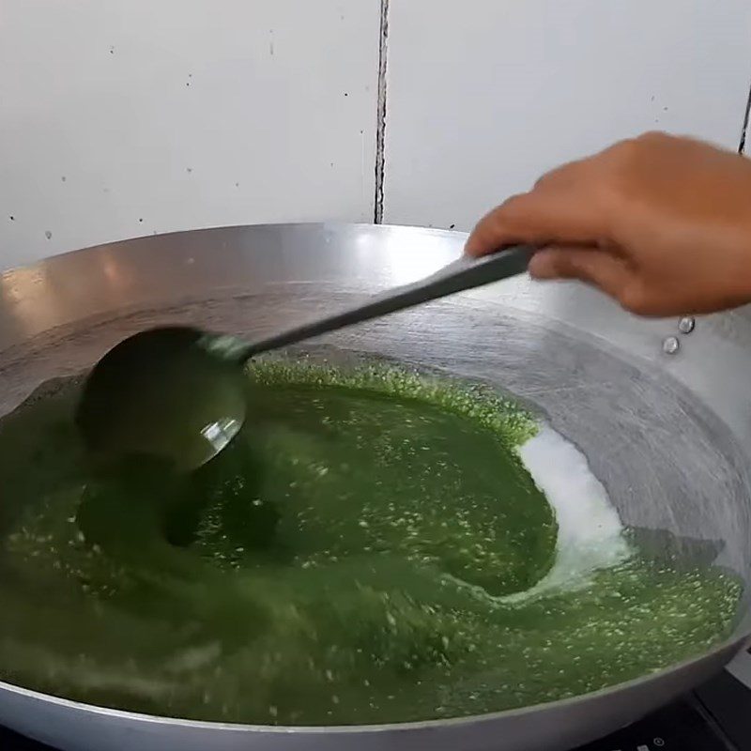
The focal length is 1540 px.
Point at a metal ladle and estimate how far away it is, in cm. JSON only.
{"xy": [210, 381], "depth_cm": 87.0}
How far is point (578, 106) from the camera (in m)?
1.055
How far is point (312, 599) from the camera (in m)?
0.773
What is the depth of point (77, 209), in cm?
100.9
